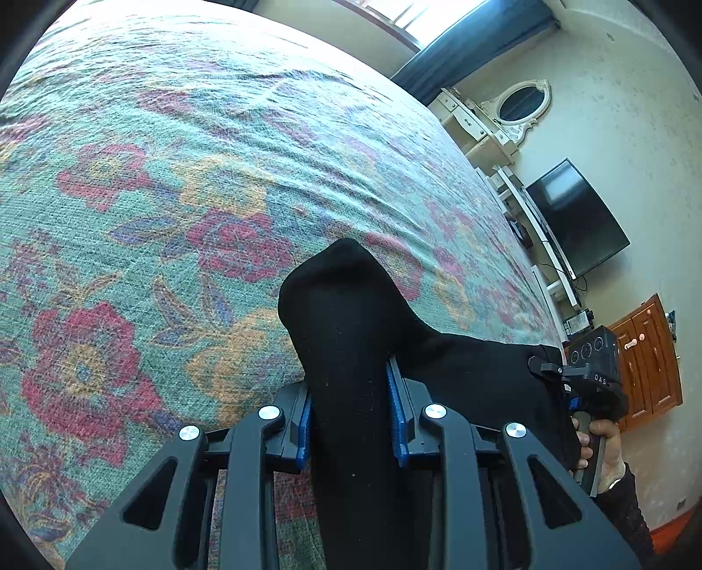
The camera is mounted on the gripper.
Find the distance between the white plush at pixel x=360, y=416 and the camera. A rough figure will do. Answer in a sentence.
This image doesn't seem to have a white plush in it.
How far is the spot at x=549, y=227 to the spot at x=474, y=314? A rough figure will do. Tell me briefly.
Roughly 171 centimeters in a straight line.
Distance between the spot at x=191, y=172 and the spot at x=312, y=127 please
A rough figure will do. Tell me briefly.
Close to 20 centimeters.
